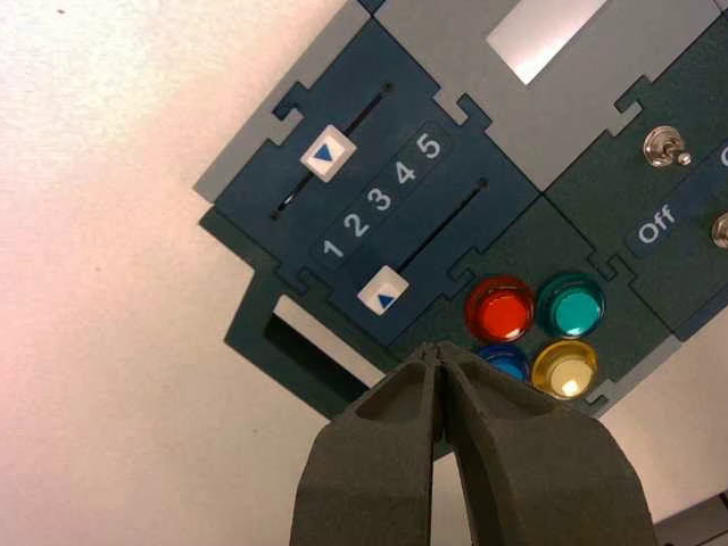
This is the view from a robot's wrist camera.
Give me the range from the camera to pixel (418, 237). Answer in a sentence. In this image, the depth of pixel (418, 237) is roughly 0.214 meters.
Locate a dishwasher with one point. I don't see the dishwasher anywhere in the frame.
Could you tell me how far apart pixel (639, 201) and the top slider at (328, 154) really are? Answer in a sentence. The direct distance between pixel (639, 201) and the top slider at (328, 154) works out to 0.137 meters.
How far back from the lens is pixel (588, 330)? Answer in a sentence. Measured from the camera, pixel (588, 330) is 0.218 meters away.
